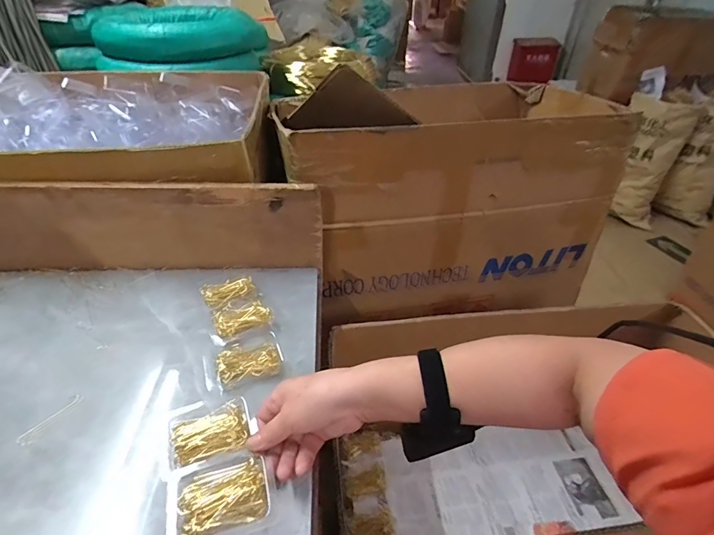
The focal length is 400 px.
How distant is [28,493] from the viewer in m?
0.38

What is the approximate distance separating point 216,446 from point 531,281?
68.8 centimetres

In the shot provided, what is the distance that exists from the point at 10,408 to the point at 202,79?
25.40 inches

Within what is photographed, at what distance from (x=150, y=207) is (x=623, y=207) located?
2.64 meters

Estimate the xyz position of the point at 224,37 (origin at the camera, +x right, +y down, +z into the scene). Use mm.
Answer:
(-375, -653, 1140)

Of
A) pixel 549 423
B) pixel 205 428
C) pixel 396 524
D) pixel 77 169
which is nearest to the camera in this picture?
pixel 549 423

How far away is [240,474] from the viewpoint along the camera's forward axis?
0.37m

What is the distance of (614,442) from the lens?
26.9 centimetres

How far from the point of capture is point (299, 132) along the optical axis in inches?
22.83

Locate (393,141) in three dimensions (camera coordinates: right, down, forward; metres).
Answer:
(0.055, -0.188, 0.601)

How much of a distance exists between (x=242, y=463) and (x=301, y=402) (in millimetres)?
86

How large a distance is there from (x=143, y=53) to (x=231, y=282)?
34.80 inches

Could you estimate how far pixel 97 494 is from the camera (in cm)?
37.6

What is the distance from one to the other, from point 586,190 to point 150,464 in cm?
80.6

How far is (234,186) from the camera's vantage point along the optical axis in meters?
0.56

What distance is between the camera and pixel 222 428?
407mm

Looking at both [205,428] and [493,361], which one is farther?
[205,428]

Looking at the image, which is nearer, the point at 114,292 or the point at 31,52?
the point at 114,292

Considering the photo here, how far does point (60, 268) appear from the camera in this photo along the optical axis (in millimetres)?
635

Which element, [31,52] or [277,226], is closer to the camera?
[277,226]

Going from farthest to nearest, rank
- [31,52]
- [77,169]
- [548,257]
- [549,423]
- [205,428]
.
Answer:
1. [31,52]
2. [548,257]
3. [77,169]
4. [205,428]
5. [549,423]

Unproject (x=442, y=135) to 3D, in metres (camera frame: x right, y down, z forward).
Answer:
(0.129, -0.200, 0.609)

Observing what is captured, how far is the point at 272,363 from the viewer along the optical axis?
469 millimetres
